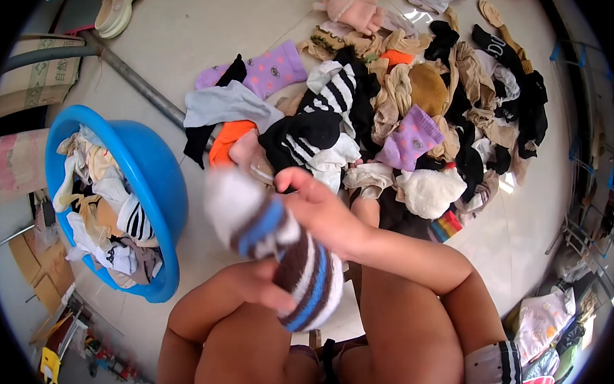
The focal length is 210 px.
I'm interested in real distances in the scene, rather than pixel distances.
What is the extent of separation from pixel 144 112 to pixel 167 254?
1.064 ft

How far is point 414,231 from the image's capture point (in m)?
0.477

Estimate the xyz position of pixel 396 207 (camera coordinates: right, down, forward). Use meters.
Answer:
(0.195, 0.033, 0.438)

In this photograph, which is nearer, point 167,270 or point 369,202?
point 167,270

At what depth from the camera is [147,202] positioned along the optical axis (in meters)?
0.260

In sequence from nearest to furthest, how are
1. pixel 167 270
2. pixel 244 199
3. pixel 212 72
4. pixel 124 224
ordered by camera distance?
pixel 244 199
pixel 124 224
pixel 167 270
pixel 212 72

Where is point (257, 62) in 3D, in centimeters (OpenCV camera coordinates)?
(-9.8, -25.3, 35.6)

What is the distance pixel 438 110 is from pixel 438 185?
14.6cm

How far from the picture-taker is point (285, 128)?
0.989ft

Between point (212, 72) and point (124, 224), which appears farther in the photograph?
point (212, 72)

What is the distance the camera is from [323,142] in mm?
344

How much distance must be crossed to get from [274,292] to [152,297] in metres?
0.449

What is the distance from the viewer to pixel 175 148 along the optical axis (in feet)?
1.418

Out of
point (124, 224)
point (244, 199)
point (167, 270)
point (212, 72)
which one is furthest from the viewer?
point (212, 72)

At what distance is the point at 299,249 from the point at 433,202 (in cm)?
32.0

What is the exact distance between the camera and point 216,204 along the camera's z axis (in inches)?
5.95

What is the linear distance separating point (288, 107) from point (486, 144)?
1.720 feet

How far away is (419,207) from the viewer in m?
0.391

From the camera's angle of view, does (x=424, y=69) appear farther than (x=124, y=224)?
Yes

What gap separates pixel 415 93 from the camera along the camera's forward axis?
0.344 meters

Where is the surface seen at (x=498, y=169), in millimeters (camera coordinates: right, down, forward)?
(558, -62, 431)

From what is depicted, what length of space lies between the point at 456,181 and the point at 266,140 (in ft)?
1.230

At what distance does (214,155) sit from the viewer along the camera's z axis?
0.408 m
